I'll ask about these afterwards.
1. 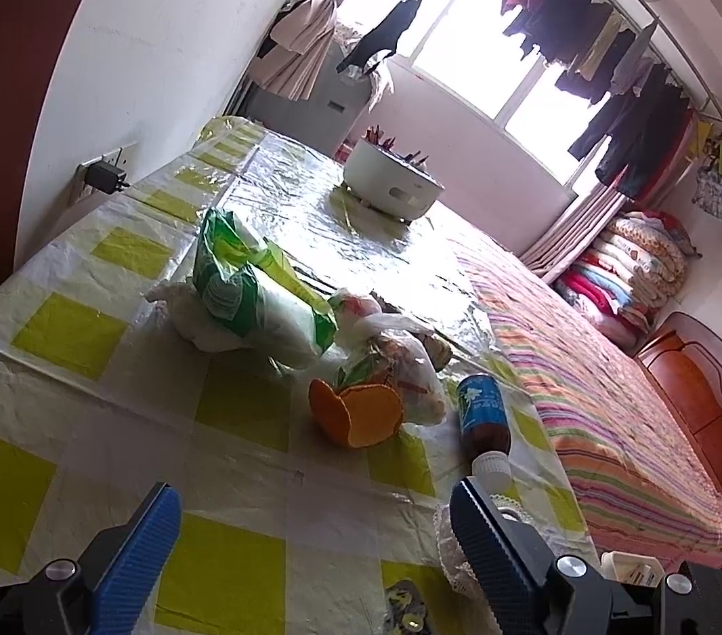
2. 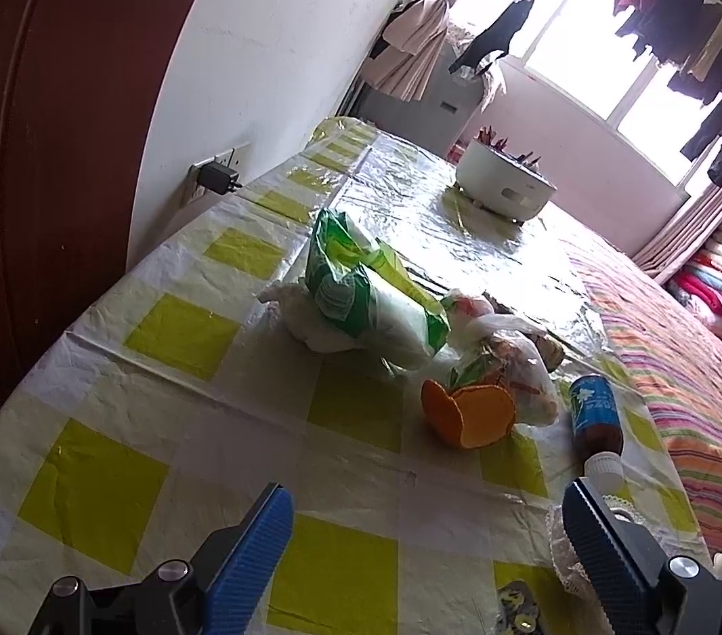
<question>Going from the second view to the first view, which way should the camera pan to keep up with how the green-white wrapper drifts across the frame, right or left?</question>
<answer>left</answer>
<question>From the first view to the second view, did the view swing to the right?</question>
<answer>no</answer>
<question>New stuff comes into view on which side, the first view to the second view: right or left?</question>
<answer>left</answer>
